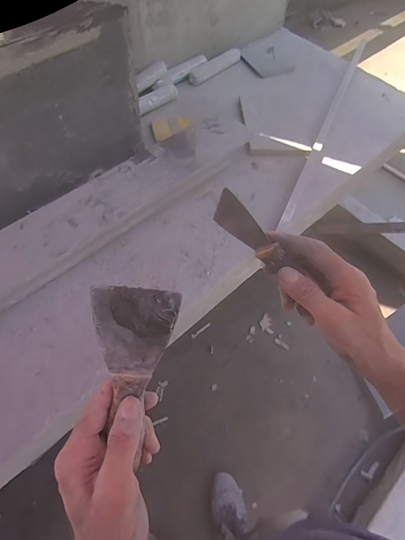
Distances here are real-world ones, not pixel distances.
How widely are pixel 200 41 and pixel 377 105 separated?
721 mm

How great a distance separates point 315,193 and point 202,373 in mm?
916

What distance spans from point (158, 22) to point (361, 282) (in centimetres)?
118.2

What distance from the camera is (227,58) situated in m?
1.365

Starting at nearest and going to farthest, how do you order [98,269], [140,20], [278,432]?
1. [98,269]
2. [140,20]
3. [278,432]

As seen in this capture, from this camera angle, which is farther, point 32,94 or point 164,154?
point 164,154

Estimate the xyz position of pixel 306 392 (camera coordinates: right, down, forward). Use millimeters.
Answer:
(454, 535, 1483)

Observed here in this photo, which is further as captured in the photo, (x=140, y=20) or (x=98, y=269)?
(x=140, y=20)

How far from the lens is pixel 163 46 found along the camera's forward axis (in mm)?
1176

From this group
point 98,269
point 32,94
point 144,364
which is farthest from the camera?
point 98,269

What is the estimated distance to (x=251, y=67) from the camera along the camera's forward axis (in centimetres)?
140.9

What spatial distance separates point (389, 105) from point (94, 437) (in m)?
1.528

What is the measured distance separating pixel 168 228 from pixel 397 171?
2.029m

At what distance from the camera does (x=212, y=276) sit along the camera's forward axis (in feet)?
2.792

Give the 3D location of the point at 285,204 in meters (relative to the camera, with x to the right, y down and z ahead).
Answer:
(0.233, -0.184, 0.958)

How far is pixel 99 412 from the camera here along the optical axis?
28.6 cm

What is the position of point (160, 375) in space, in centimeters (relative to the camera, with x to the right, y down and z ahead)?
(-18.3, 46.2, 148.6)

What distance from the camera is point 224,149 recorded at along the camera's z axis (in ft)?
3.256

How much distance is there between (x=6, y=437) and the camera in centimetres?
66.3

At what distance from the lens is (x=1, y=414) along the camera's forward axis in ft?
2.217

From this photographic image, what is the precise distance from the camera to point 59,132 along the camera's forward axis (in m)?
0.774

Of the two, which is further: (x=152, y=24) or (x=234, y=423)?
(x=234, y=423)

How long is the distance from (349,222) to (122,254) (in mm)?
1406
